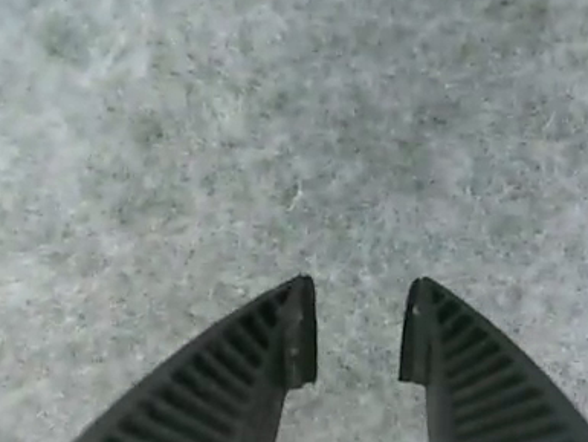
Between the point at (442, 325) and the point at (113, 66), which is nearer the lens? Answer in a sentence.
In the depth comparison of the point at (113, 66) and the point at (442, 325), the closer one is the point at (442, 325).

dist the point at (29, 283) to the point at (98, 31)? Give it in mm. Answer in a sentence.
The point at (29, 283) and the point at (98, 31) are 61 millimetres apart.

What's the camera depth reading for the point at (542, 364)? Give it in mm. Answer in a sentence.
Looking through the camera, the point at (542, 364) is about 167 millimetres away.

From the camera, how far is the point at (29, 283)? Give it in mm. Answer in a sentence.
The camera sees the point at (29, 283) at a depth of 172 millimetres.

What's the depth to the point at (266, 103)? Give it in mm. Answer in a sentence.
The z-distance from the camera to the point at (266, 103) is 161 millimetres.

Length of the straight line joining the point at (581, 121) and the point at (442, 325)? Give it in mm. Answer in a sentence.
The point at (581, 121) and the point at (442, 325) sit about 73 millimetres from each other.

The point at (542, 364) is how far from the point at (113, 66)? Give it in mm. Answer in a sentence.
The segment joining the point at (113, 66) and the point at (542, 364) has a length of 125 millimetres.

